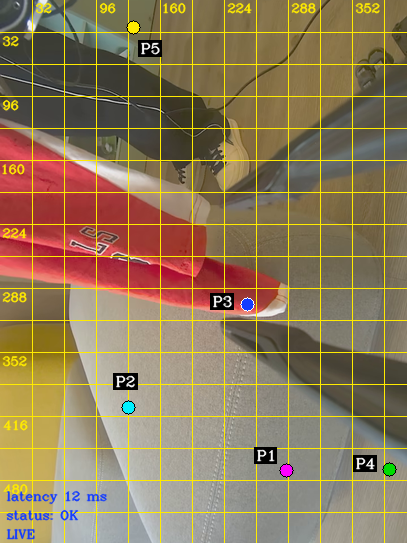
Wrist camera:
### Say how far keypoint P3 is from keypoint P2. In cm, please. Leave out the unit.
36.9

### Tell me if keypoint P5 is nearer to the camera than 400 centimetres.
yes

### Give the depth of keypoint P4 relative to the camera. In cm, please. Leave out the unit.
48.9

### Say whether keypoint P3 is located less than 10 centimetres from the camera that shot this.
no

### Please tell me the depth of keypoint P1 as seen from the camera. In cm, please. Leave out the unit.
37.1

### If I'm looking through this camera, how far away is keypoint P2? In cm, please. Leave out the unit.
50.4

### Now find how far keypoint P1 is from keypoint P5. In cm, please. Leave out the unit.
219.4

